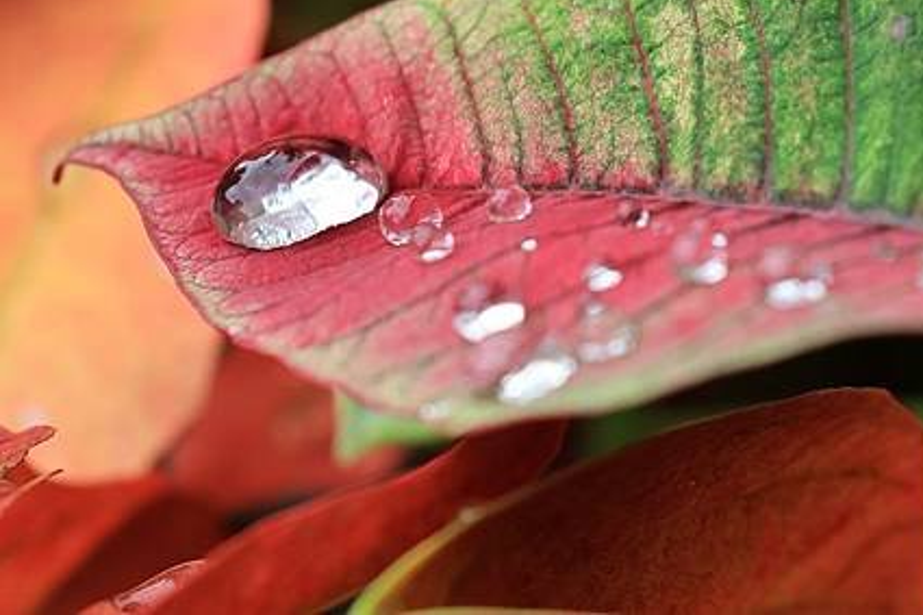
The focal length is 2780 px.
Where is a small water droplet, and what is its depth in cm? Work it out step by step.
Location: (294, 192)
Endpoints: (213, 211), (381, 170)
Size in pixels = √((381 - 213)² + (211 - 170)²) = 173 px
Physical size ≈ 1.2 cm
Depth = focal length × physical size / size in pixels = 2780 × 1.2 / 173 = 19.3 cm
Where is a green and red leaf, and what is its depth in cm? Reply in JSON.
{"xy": [748, 124], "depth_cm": 19.8}
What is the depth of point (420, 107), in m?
0.201
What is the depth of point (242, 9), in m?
0.291
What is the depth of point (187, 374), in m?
0.248
